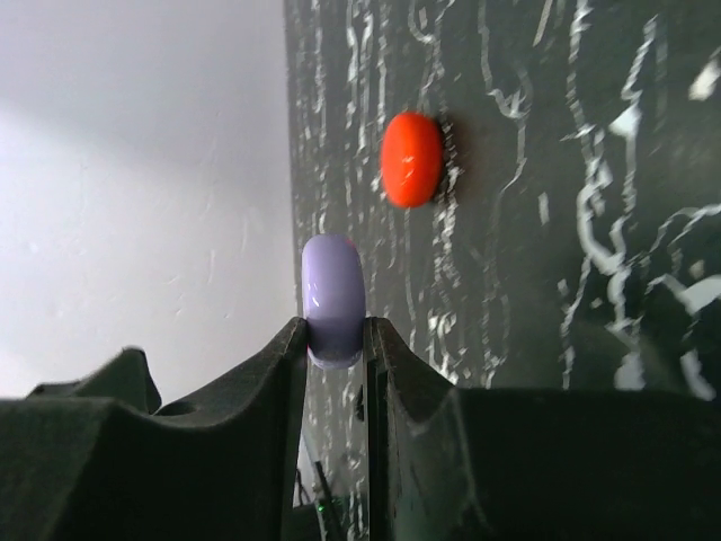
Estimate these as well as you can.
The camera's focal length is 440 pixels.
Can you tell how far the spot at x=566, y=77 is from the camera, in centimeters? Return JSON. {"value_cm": 13.8}
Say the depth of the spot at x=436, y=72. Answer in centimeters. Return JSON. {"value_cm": 22.1}
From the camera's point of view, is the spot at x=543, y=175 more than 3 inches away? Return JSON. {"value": true}
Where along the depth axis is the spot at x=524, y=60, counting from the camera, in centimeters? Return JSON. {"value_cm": 15.6}
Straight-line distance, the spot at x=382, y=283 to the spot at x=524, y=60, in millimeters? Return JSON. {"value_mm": 192}
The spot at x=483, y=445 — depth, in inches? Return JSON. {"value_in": 1.4}
